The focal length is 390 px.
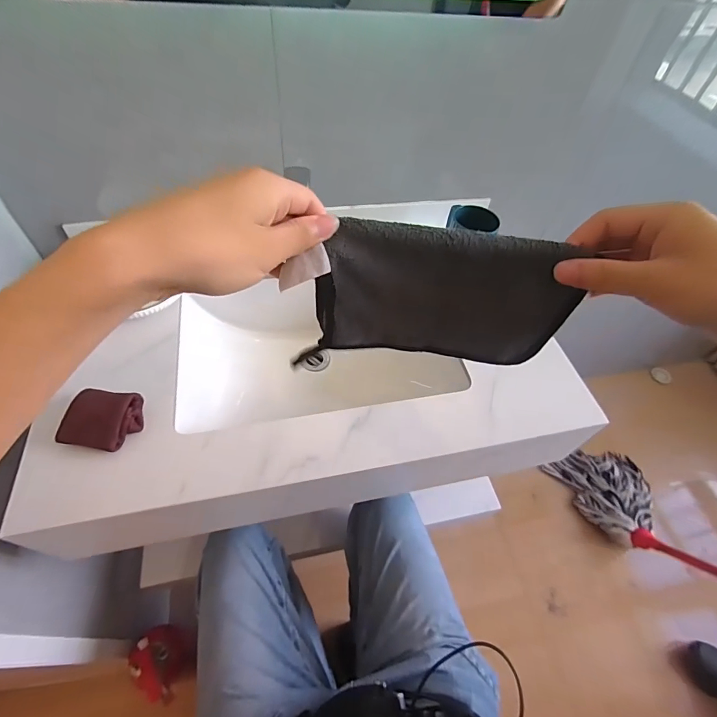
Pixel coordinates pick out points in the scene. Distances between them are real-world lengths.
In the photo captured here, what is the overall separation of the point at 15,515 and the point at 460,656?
618 mm

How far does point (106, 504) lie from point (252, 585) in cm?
29.5

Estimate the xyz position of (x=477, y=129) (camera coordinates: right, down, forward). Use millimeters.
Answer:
(254, -490, 840)

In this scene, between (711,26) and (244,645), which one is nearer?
(244,645)

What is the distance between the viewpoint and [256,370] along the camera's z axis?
2.172 feet

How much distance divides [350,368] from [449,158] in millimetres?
497

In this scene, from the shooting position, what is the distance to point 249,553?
0.692 metres

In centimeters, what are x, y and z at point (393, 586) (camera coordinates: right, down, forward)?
(5.7, 37.6, 64.6)

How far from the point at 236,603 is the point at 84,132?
0.767 m

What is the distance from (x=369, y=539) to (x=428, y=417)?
292 mm

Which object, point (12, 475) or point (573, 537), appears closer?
point (12, 475)

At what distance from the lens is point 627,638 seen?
124.7 cm

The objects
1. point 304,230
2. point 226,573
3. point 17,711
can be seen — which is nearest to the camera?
point 304,230

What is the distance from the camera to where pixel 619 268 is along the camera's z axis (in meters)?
0.253

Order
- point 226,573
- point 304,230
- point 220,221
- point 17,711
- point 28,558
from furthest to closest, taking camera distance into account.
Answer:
point 17,711, point 226,573, point 28,558, point 304,230, point 220,221

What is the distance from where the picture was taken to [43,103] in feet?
1.817

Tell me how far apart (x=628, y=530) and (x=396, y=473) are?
998 millimetres

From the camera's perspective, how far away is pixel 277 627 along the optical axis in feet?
2.079

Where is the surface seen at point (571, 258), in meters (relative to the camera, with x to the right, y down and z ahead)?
(0.146, -0.069, 0.269)

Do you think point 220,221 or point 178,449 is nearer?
point 220,221

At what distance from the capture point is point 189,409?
1.863 feet

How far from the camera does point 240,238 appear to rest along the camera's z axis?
20.8cm

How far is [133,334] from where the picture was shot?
0.620 meters
